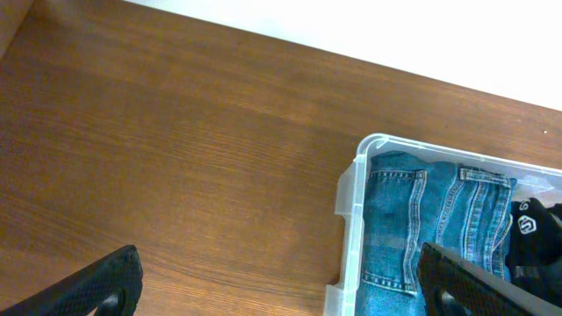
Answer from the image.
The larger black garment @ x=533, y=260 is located 0.413 m from the end effector's fingertips.
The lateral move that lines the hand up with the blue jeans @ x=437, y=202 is 0.188 m right.
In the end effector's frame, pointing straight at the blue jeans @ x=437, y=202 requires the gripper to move down.
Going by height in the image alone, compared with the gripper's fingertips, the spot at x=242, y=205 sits higher.
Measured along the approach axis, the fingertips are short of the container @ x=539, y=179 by 0.242 m.
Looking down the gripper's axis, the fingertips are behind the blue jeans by 0.213 m.
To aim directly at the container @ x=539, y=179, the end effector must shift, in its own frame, down.
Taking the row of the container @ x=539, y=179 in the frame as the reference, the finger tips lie below it.
